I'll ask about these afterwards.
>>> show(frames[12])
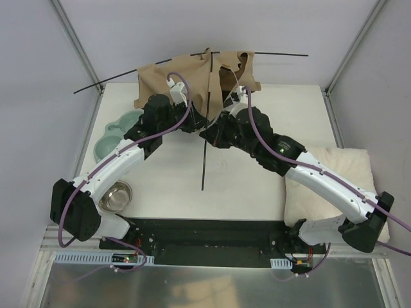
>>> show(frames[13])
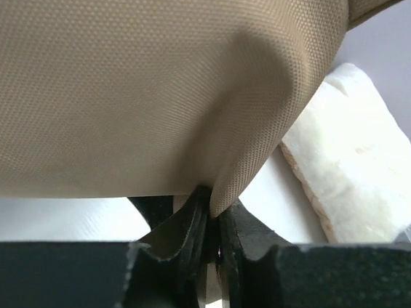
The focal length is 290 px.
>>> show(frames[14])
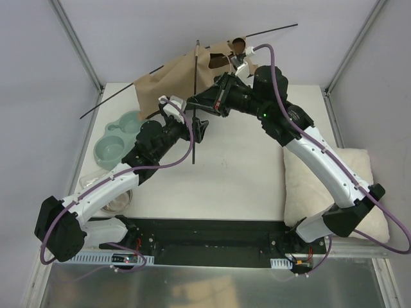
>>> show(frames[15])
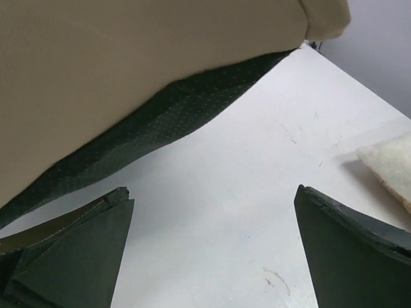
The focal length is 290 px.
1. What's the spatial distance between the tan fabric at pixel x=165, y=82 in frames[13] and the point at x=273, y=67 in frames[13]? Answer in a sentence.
My estimate is 3.4 centimeters.
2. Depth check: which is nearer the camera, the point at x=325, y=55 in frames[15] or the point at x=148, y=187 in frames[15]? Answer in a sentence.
The nearer one is the point at x=148, y=187 in frames[15].
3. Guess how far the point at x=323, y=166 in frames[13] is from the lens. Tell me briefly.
Around 47.2 centimeters.
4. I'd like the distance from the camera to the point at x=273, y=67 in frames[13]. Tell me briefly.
8.5 centimeters.
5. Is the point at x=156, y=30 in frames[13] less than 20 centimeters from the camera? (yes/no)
Yes
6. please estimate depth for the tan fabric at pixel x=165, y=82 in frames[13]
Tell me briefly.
Approximately 9.4 centimeters.
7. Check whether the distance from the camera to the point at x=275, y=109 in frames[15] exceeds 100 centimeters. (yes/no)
No
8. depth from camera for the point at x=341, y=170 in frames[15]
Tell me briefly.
Roughly 51.3 centimeters.
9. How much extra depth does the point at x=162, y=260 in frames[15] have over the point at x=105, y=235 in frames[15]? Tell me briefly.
Looks like 28.1 centimeters.
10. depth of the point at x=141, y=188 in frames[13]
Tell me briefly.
Approximately 13.8 centimeters.
